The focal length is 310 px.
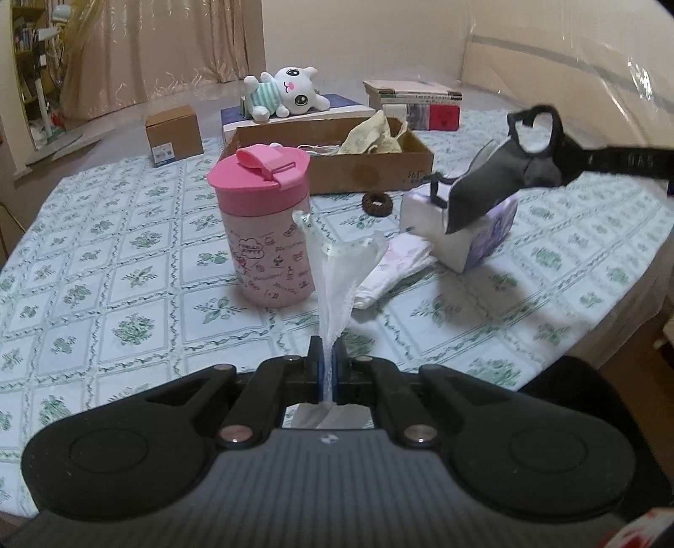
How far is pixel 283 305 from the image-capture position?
0.993 feet

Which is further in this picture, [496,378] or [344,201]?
[344,201]

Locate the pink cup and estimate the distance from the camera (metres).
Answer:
(266, 228), 0.249 metres

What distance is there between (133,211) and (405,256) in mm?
446

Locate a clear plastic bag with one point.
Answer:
(337, 270)

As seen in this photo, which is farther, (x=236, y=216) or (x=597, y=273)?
(x=597, y=273)

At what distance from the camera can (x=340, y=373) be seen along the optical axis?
10.0cm

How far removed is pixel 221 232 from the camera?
0.398 meters

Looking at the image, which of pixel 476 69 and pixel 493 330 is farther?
pixel 476 69

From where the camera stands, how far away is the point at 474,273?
0.326 metres

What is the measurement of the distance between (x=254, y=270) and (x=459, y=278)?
0.700 feet

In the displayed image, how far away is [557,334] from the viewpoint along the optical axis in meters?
0.254

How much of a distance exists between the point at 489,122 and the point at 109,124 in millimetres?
1789

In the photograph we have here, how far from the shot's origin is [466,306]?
291 mm

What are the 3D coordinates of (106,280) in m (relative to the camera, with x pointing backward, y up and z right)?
(-0.328, -0.016, -0.283)

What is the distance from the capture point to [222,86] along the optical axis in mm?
1624

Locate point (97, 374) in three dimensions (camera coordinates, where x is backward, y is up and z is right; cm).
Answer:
(-22.9, -10.2, -22.3)

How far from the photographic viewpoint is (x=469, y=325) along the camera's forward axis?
0.274 m

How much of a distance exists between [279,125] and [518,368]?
1.885ft
